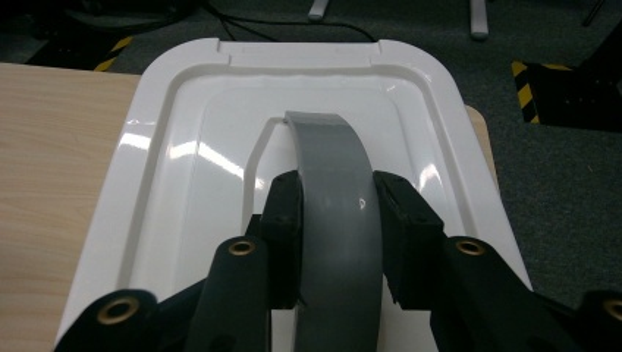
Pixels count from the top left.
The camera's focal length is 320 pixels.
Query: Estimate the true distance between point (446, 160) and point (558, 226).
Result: 0.995 metres
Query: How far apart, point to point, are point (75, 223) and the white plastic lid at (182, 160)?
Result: 0.177 metres
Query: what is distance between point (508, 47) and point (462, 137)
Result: 1.502 metres
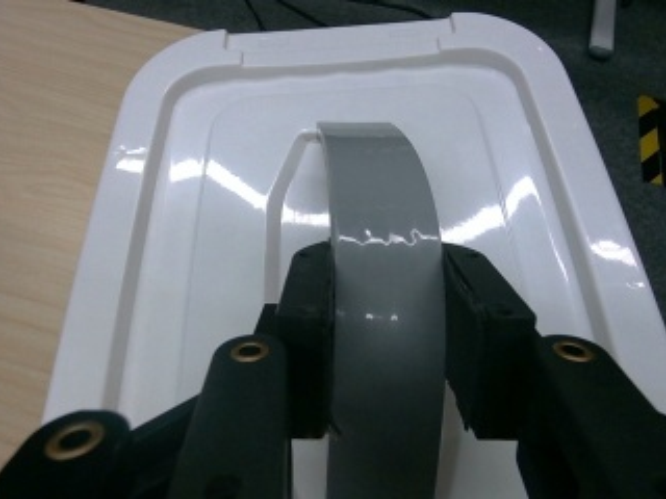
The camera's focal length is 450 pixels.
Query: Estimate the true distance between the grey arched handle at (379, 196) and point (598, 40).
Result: 1.591 metres
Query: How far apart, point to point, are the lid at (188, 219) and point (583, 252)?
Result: 0.116 metres
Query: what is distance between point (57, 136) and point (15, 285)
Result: 0.104 metres
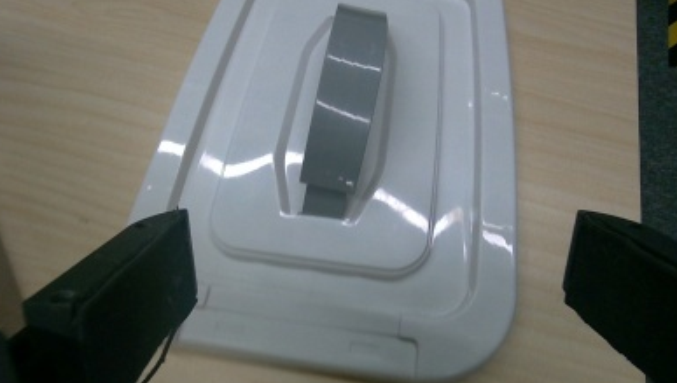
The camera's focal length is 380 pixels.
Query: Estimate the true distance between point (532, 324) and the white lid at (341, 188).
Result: 0.096 metres
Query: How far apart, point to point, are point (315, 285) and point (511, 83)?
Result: 0.143 metres
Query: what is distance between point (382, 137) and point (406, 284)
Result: 0.070 metres
